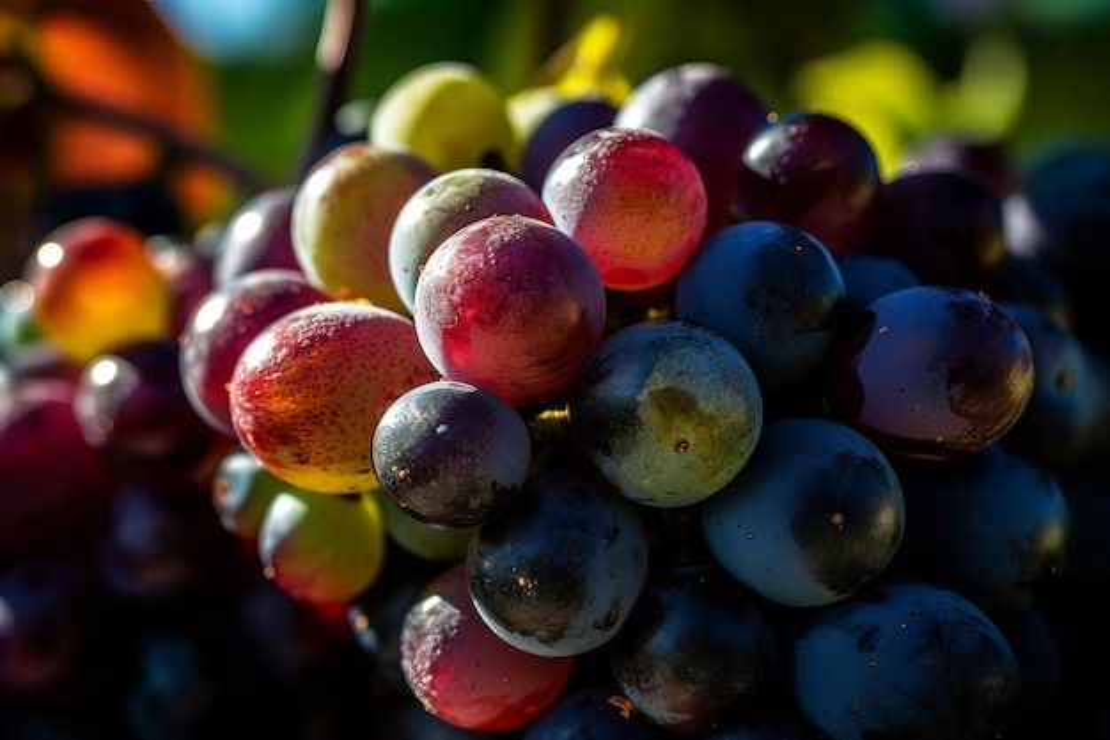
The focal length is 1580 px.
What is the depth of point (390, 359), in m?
0.144
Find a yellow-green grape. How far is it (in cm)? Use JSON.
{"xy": [353, 219], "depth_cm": 15.6}
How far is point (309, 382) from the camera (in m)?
0.141
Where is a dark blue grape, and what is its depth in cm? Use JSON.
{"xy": [807, 513], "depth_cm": 13.6}
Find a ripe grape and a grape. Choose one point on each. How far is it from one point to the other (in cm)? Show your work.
Ripe grape: pixel (323, 391), depth ~ 14.2 cm
Grape: pixel (930, 371), depth ~ 14.0 cm
Offset in the image plane ~ 5.4 cm
Depth offset = 14.2 - 14.0 = 0.2 cm
Distance = sqrt(offset in the image plane**2 + depth offset**2) = sqrt(5.4**2 + 0.2**2) = 5.4 cm
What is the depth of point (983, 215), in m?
0.165
